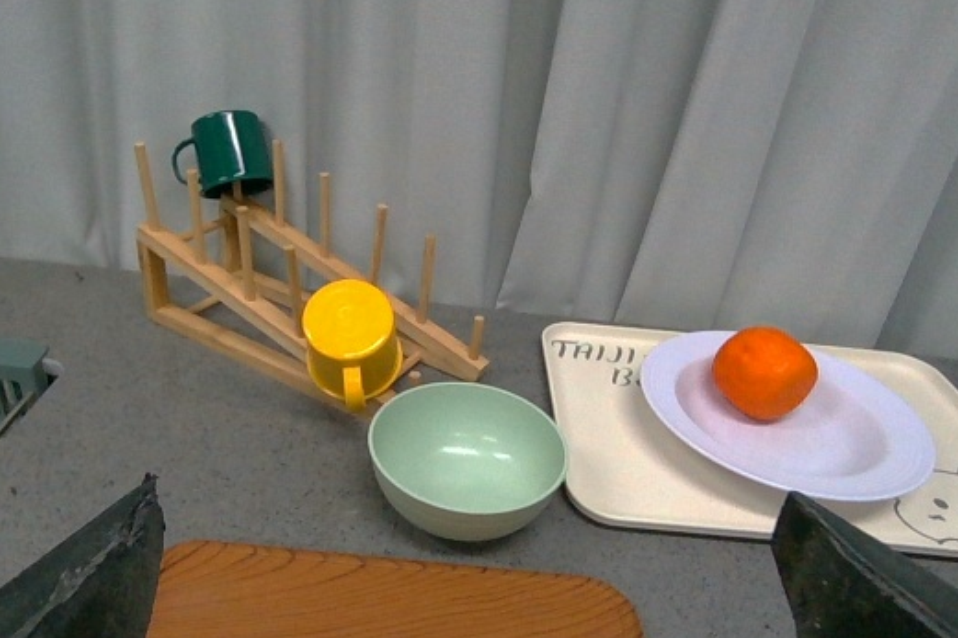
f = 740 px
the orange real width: 75mm.
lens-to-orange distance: 592mm.
